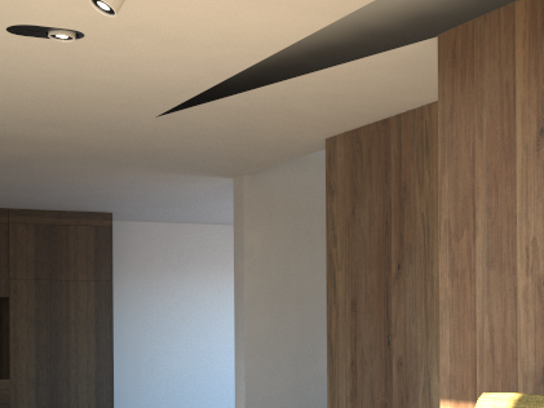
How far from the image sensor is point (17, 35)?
5.37 metres

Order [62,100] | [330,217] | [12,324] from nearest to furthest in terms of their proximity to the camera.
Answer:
[62,100]
[330,217]
[12,324]

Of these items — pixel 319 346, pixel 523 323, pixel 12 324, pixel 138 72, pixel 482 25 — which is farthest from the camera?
pixel 12 324

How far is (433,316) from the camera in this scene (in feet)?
22.0

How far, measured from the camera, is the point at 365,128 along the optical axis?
760cm

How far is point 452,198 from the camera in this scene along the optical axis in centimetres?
514

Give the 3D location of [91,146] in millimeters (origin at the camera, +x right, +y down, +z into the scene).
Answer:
(-1304, -406, 8445)

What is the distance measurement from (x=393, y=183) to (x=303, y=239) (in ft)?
9.55

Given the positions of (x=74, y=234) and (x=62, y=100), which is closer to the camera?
(x=62, y=100)

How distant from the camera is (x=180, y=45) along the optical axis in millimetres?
5544

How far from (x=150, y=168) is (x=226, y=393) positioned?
538cm

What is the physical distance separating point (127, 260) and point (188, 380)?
5.42 ft

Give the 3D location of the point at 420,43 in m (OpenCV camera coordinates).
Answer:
(0.70, -0.75, 5.48)

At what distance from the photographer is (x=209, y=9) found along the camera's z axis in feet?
16.2

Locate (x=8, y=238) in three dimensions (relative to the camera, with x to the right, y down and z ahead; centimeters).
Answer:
(-283, 38, 1247)

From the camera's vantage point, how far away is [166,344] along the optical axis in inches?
550

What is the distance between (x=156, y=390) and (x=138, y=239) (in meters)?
1.85

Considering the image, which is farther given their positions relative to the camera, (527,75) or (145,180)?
(145,180)

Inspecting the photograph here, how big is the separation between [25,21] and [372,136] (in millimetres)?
2947

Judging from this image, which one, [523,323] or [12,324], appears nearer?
[523,323]

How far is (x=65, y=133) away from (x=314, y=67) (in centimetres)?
179

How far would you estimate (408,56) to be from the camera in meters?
5.74

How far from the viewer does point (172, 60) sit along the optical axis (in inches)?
229
